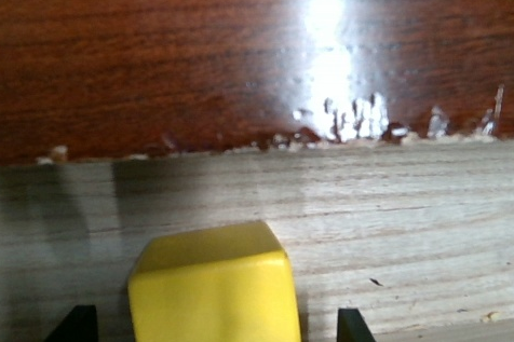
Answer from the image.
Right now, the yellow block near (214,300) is 4.5 centimeters from the gripper tips.
